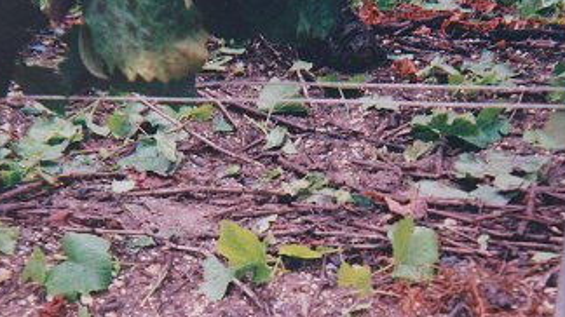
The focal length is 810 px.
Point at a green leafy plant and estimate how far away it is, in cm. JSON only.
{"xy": [462, 128], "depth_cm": 158.3}
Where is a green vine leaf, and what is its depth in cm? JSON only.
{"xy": [81, 267], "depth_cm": 126.6}
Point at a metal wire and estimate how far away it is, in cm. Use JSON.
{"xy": [295, 100], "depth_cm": 115.8}
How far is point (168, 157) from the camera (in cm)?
158.0
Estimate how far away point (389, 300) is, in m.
1.229
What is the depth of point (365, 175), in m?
1.526
